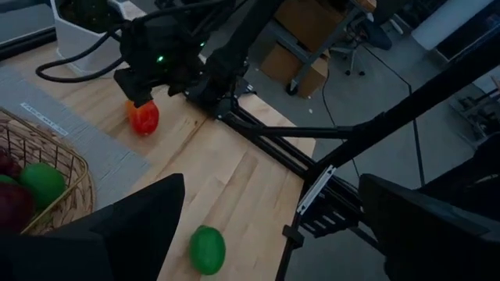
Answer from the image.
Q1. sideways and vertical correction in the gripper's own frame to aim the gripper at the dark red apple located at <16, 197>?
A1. left: 282 millimeters; down: 104 millimeters

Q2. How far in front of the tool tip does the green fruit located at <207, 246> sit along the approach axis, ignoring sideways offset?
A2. 271 millimeters

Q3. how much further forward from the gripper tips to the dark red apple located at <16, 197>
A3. 153 millimeters

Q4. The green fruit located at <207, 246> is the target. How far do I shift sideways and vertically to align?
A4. left: 92 millimeters; down: 279 millimeters

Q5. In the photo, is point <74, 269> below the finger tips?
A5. yes

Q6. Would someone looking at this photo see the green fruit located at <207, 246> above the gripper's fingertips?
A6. no

